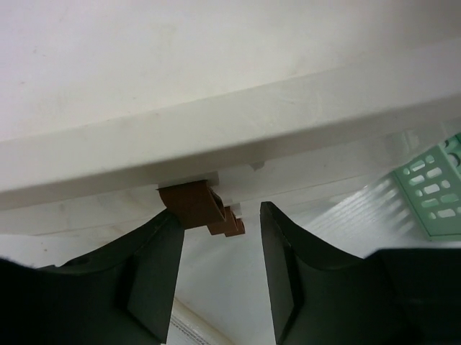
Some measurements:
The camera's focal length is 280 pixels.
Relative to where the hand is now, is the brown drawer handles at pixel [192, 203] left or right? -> Left.
